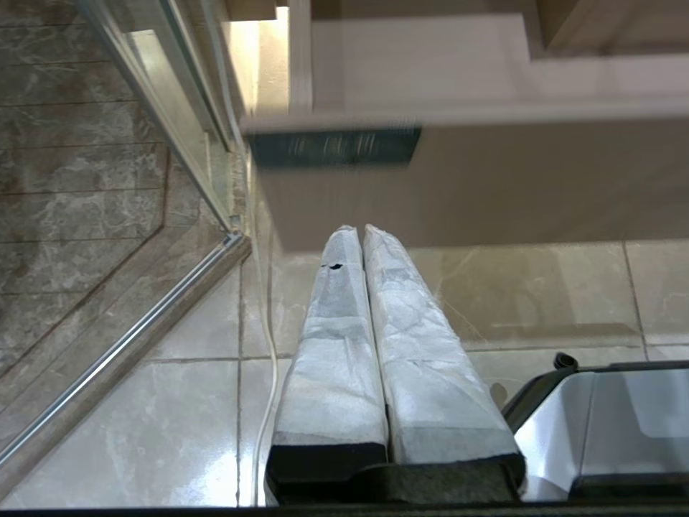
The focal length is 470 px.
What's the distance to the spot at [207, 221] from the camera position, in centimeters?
Close to 61.4 cm.
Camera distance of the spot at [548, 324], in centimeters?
Its depth is about 63.2 cm.
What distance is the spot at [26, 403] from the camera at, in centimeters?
I'd estimate 53.8 cm.
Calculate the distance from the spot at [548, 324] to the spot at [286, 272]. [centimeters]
35.5 cm
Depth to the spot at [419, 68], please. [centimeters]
It's roughly 45.5 cm from the lens.
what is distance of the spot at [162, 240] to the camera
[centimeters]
Close to 61.4 cm.
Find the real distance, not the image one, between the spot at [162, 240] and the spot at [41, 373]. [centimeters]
Around 21.9 cm, point to point.
